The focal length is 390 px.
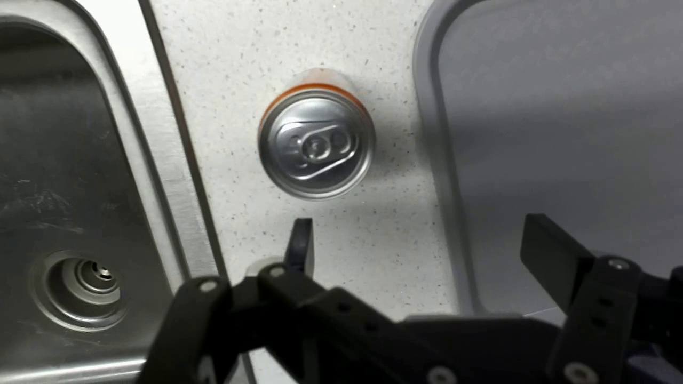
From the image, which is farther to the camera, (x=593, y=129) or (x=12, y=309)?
(x=12, y=309)

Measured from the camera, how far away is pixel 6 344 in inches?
19.30

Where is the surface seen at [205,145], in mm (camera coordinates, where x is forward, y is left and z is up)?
(282, 101, 30)

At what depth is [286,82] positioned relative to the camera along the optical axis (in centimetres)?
26.9

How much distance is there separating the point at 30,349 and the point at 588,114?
0.666m

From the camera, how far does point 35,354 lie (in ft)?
1.631

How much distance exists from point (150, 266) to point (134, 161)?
221 mm

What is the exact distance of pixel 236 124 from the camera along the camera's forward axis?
27.7 cm

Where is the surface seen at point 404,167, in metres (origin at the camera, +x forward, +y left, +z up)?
(0.295, -0.045, 0.015)

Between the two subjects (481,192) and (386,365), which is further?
(481,192)

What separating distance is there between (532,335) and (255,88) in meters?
0.232

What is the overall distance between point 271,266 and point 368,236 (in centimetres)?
20.2

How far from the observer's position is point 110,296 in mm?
494

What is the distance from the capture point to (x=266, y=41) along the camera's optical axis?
25.9 cm

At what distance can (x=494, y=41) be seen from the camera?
26.4 centimetres

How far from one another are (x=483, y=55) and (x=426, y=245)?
150mm

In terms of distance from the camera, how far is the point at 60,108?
0.387 metres

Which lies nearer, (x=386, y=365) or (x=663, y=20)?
(x=386, y=365)

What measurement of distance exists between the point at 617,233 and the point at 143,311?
513 millimetres

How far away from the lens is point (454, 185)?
29.3 cm

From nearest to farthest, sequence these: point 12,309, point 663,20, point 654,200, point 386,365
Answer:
1. point 386,365
2. point 663,20
3. point 654,200
4. point 12,309

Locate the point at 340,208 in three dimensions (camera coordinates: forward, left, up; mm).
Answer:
(304, 4, -16)

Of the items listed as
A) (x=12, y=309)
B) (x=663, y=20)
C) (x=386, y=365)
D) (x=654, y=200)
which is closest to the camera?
(x=386, y=365)
